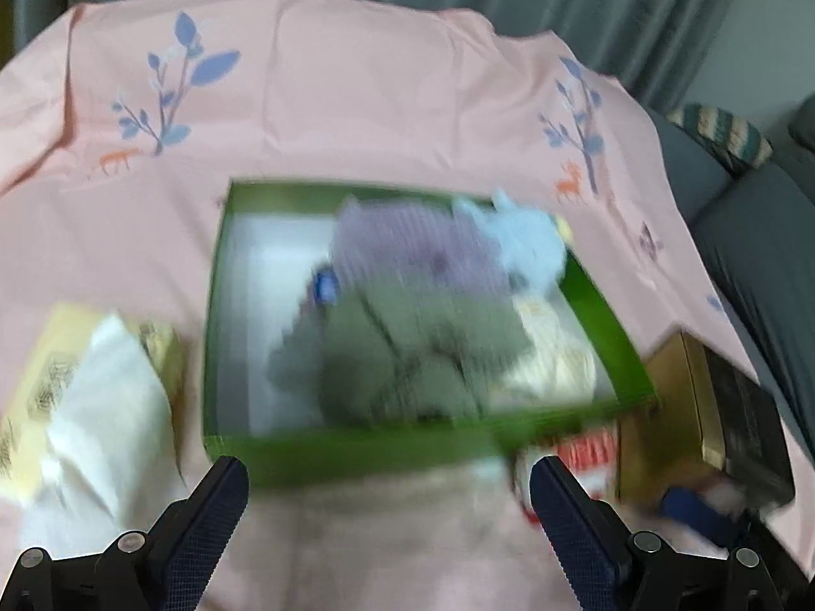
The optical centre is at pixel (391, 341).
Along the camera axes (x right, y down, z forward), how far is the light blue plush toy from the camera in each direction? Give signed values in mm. (95, -78, 256)
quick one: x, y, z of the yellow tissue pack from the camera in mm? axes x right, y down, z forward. (-179, -3, 157)
